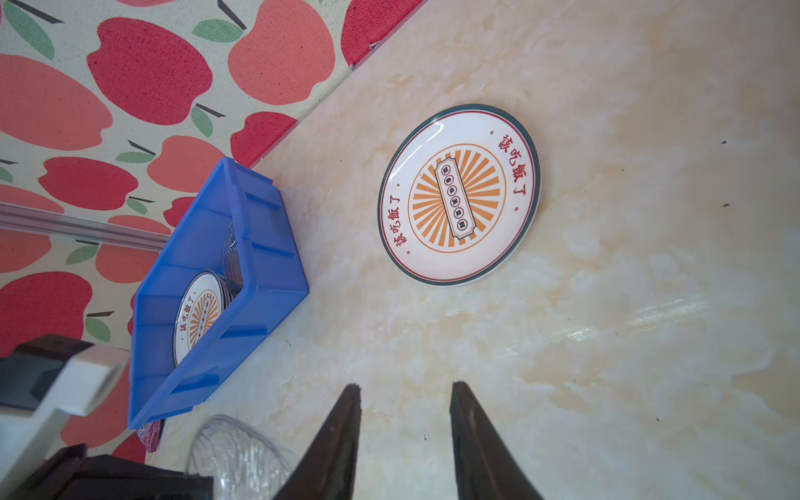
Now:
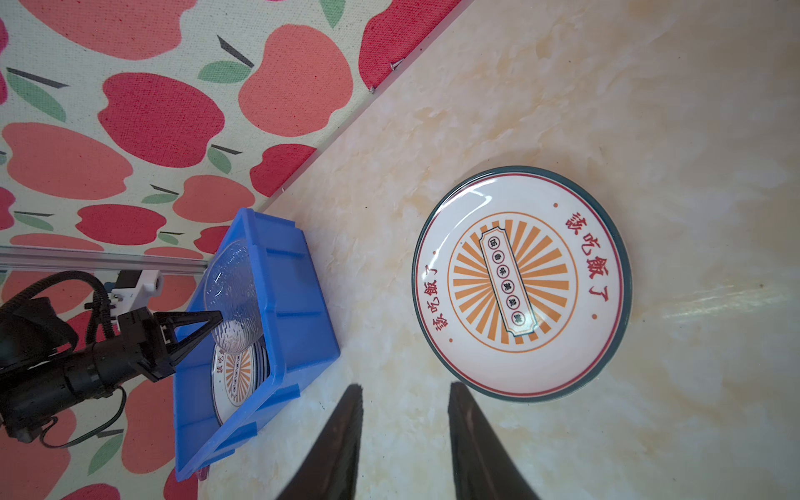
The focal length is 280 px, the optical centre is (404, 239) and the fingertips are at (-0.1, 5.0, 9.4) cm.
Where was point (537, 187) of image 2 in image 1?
[479, 120]
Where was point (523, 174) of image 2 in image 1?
[469, 111]
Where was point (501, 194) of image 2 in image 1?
[452, 130]
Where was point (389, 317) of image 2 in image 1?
[356, 249]
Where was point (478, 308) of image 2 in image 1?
[432, 223]
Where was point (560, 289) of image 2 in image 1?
[493, 195]
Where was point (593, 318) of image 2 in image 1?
[515, 210]
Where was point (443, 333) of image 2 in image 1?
[402, 248]
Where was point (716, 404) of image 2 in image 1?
[595, 257]
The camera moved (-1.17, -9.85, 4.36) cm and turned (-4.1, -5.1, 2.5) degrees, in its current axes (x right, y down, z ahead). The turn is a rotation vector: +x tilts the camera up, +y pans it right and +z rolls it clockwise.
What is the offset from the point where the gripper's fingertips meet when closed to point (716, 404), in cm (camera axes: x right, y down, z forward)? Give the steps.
In image 1: (595, 257)
Lens distortion: small
Corrected for the turn = (595, 257) rotated by (4.1, 5.1, -2.5) degrees = (634, 228)
Parallax in y = 228 − 404 = -176 px
Pixels from centre = 228 − 239 = -11 px
Depth = (focal length × move down − pixels from centre × move ahead) / parallax = (280 × (-9.85) − (-11) × 4.36) / (-176) = (-2758 − (-47.96)) / (-176) = -2710.04 / (-176) = 15.4 cm
Right of the camera ≈ 17.2 cm
Down from the camera ≈ 8.6 cm
Offset = (right, down, depth) − fingertips = (17.2, 8.6, 15.4) − (-0.1, 5.0, 9.4) = (17.3, 3.6, 6.0) cm
Between the fingers? no
